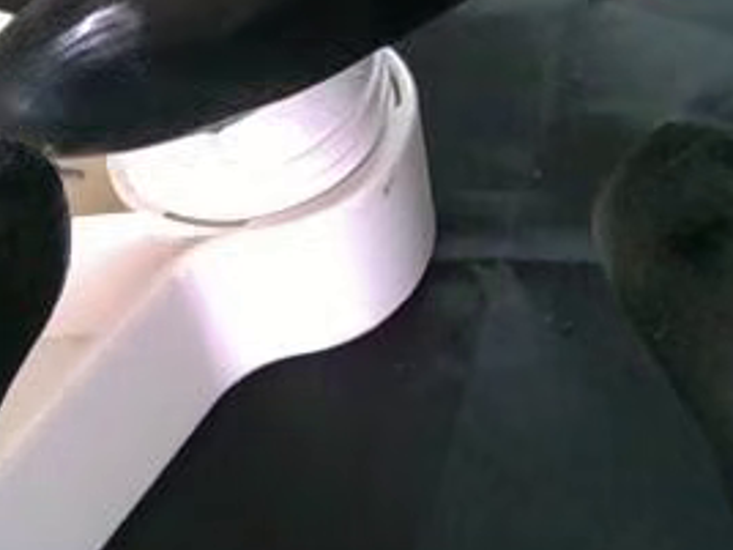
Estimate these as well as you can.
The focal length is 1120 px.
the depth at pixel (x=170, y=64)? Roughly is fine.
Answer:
approx. 130 mm
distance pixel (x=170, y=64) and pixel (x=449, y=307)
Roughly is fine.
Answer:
approx. 90 mm
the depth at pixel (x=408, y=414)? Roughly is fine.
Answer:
approx. 194 mm
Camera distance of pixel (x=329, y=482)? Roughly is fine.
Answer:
approx. 188 mm
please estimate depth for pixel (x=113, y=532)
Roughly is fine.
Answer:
approx. 187 mm
